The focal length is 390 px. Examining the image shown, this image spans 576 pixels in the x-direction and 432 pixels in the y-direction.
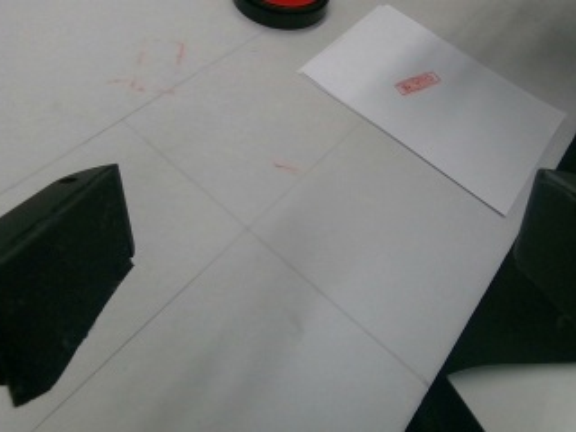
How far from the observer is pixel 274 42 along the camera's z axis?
0.255 m

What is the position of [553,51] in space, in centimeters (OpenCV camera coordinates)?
(20.6, -12.8, 29.5)

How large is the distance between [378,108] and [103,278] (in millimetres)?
203

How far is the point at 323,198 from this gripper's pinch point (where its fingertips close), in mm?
97

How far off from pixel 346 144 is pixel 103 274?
170mm

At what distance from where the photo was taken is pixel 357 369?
16.6 centimetres

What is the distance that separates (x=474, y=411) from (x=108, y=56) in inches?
11.10

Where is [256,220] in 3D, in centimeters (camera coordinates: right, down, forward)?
(-1.5, 0.2, 19.2)

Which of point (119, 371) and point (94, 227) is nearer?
point (94, 227)

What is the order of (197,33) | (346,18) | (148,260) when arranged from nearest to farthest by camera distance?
(148,260)
(197,33)
(346,18)

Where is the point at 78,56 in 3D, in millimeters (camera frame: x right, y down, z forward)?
(-120, -91, 226)

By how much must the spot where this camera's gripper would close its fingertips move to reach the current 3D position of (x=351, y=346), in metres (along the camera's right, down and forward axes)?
(0.021, 0.062, 0.063)

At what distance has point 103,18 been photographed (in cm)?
24.3

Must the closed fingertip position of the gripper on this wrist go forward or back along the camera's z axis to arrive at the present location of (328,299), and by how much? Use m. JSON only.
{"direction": "forward", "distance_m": 0.071}

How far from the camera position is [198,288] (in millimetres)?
173

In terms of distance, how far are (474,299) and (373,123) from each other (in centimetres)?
11.4

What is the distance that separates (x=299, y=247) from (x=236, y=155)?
6.1 centimetres

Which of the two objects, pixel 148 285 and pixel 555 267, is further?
pixel 148 285

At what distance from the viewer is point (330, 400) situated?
0.522 ft

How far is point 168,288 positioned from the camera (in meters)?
0.171

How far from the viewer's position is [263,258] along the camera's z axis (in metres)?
0.184

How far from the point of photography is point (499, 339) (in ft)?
0.686

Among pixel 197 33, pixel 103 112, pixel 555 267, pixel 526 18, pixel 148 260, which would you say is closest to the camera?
pixel 555 267

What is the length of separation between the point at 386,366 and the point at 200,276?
9.1 centimetres

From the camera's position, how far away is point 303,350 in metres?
0.167

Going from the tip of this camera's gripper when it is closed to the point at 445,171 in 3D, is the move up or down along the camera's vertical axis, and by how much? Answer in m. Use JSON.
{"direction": "up", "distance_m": 0.021}

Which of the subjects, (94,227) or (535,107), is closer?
(94,227)
